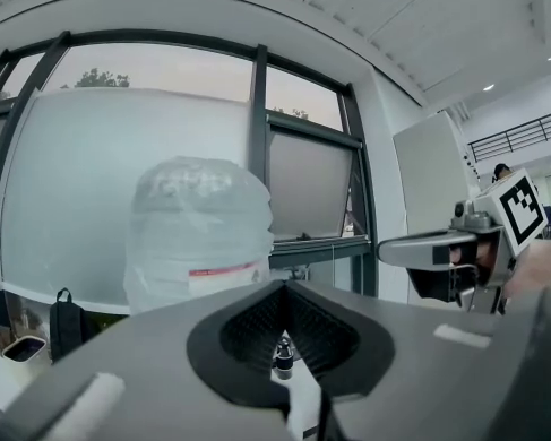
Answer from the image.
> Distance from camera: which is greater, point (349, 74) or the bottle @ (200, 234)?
Point (349, 74)
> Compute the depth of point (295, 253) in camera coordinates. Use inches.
37.6 inches
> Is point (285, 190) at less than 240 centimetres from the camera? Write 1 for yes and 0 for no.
1
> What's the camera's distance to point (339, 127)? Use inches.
51.6 inches
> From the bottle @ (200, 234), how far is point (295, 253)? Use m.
0.784 metres
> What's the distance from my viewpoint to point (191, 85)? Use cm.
80.8 centimetres
